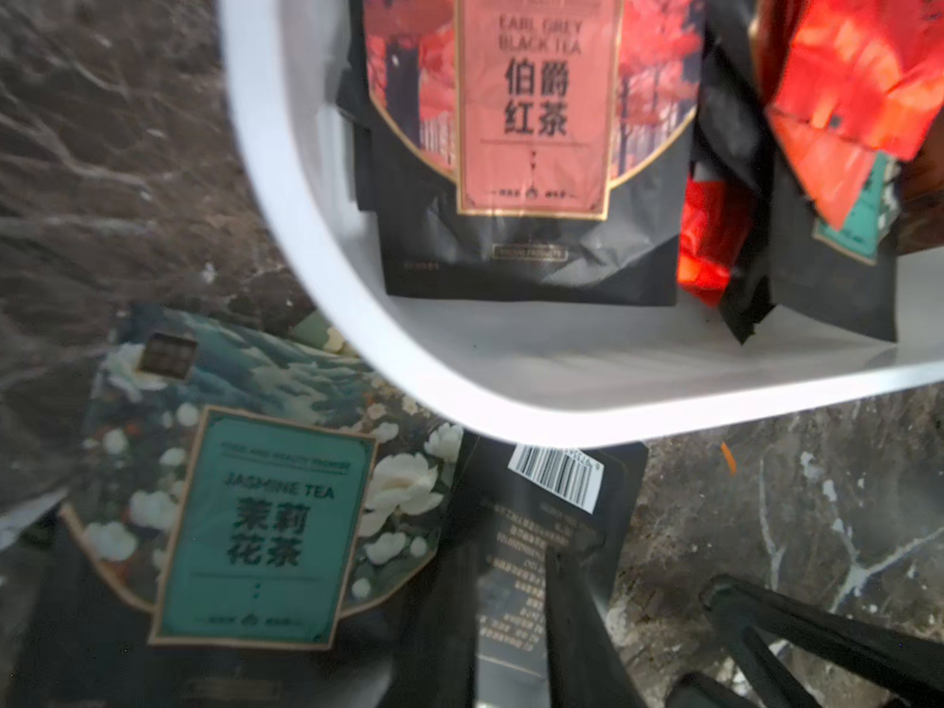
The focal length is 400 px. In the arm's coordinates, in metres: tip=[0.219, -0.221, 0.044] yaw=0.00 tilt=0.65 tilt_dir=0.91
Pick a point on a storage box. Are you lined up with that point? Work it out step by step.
Storage box: pixel (578, 416)
Spot straight below the gripper: (488, 530)
Offset right in the picture ≈ -0.005 m (measured parallel to the ground, though from here the point appears right of the landing spot)
Offset up in the picture ≈ 0.039 m
Picture right, in the arm's axes = (cos(yaw), sin(yaw)) = (cos(0.00), sin(0.00)) = (1.000, 0.000)
Picture up, in the arm's axes = (-sin(yaw), cos(yaw)) = (0.000, 1.000)
Move = offset right * picture right + offset up * picture up = -0.005 * (1.000, 0.000) + 0.039 * (0.000, 1.000) = (-0.005, 0.039) m
Target = tip + move = (0.219, -0.221) + (-0.005, 0.039) = (0.214, -0.182) m
Length of the move = sqrt((-0.005)^2 + 0.039^2) = 0.039 m
Lined up (within 0.02 m)? 0.039 >= 0.02, so no
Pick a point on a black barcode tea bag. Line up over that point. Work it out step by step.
Black barcode tea bag: pixel (556, 482)
Spot straight below the gripper: (488, 530)
Offset right in the picture ≈ 0.025 m
Offset up in the picture ≈ 0.009 m
Picture right, in the arm's axes = (cos(yaw), sin(yaw)) = (cos(0.00), sin(0.00)) = (1.000, 0.000)
Picture up, in the arm's axes = (-sin(yaw), cos(yaw)) = (0.000, 1.000)
Move = offset right * picture right + offset up * picture up = 0.025 * (1.000, 0.000) + 0.009 * (0.000, 1.000) = (0.025, 0.009) m
Target = tip + move = (0.219, -0.221) + (0.025, 0.009) = (0.244, -0.212) m
Length of the move = sqrt(0.025^2 + 0.009^2) = 0.027 m
Lined up before the move (within 0.02 m)? 0.027 >= 0.02, so no
